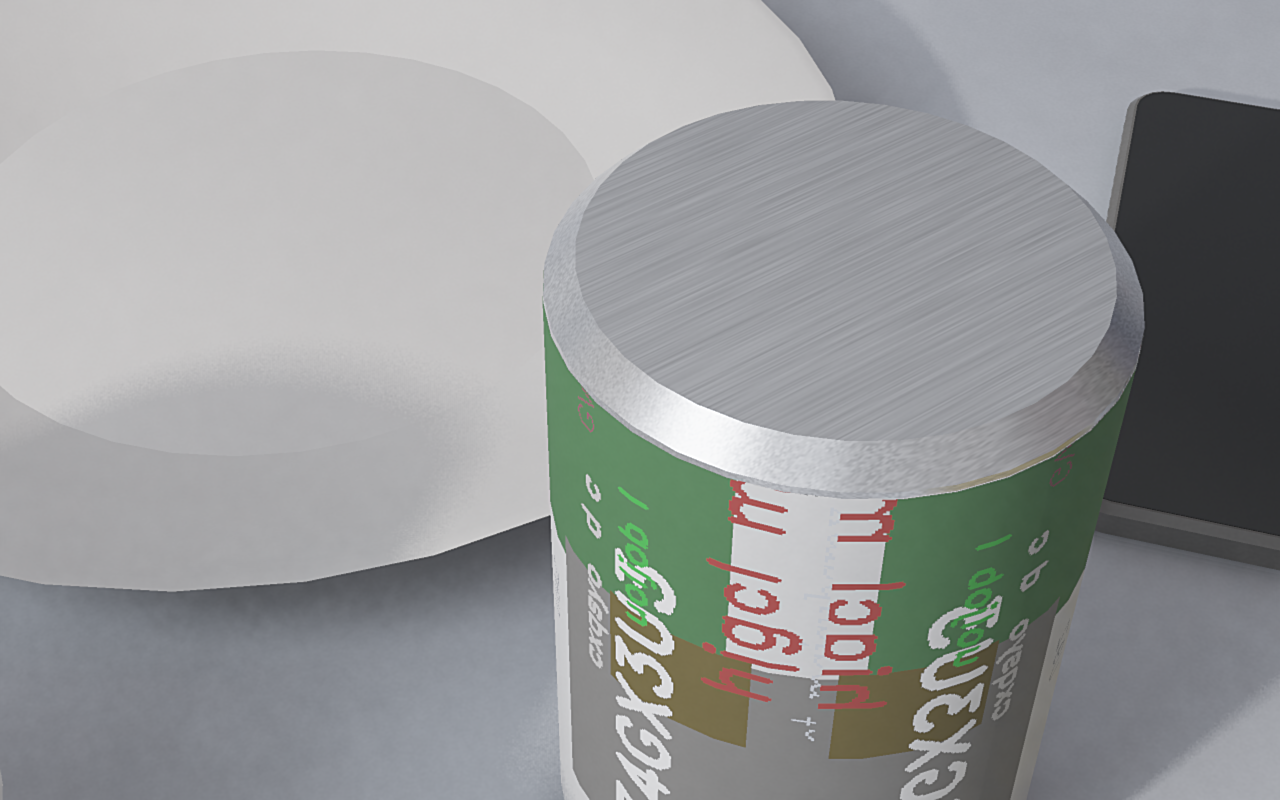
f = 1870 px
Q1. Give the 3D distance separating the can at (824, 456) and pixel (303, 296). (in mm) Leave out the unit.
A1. 204

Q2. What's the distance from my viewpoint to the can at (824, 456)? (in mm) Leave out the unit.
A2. 205

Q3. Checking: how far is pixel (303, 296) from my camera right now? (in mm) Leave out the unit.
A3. 386

